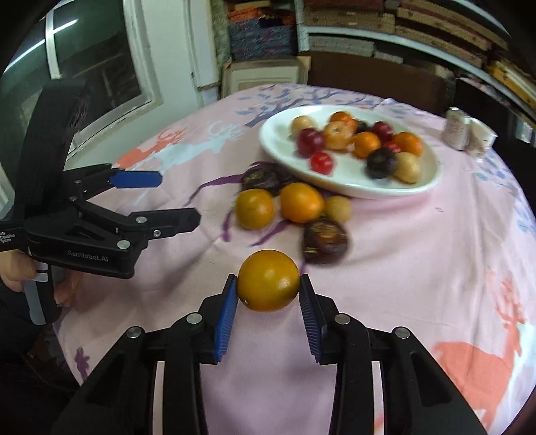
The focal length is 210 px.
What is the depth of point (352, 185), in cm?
16.8
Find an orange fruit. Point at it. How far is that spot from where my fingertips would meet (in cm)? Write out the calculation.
Where the fingertips would meet: at (271, 285), depth ≈ 12.9 cm
Orange fruit: at (268, 281), depth ≈ 10.7 cm
Forward = object depth - fingertip depth = 10.7 - 12.9 = -2.2 cm
Right of the fingertips ≈ -0.2 cm
Down from the fingertips ≈ -0.8 cm
Distance = √(forward² + right² + down²) = √((-2.2)² + (-0.2)² + (-0.8)²) = 2.3 cm
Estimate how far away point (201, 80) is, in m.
1.153
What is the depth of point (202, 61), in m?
1.053
